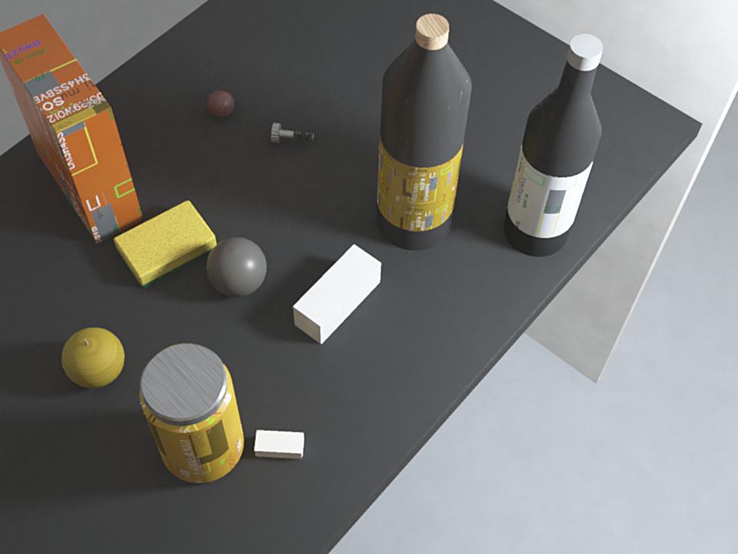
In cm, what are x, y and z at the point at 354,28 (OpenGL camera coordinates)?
(-1.9, 33.1, -138.0)

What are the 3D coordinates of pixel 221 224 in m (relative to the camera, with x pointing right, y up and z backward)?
(-0.172, 0.061, -1.211)

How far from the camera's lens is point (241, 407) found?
1.089 m

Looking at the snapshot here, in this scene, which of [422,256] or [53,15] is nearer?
[422,256]

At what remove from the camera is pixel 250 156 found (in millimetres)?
1264

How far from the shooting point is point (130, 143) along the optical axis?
1.271m

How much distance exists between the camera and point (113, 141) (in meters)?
1.081

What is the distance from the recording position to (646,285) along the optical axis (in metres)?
2.105

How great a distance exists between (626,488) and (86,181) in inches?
46.98

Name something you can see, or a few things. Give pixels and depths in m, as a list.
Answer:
- block (279, 444): 1.052 m

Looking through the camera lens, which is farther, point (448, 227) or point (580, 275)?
point (580, 275)

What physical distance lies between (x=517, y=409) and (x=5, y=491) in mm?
1122

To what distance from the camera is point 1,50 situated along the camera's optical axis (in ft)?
3.540

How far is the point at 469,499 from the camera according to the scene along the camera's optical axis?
1861mm

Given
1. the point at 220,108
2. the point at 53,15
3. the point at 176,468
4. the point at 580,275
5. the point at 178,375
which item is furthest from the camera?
the point at 53,15

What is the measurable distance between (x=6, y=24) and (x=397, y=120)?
174.3 cm

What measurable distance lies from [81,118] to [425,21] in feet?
1.167

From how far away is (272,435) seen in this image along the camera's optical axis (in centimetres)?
105.7
